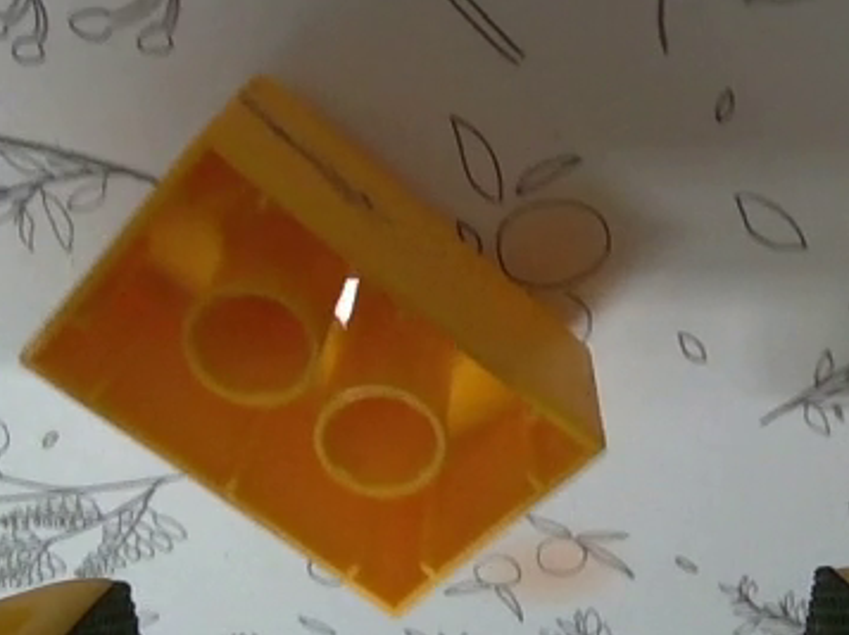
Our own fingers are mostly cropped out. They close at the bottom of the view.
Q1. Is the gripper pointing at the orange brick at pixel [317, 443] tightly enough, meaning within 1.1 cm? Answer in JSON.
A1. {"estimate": false}

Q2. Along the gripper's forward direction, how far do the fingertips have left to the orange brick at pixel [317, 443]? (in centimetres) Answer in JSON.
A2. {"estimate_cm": 0.6}

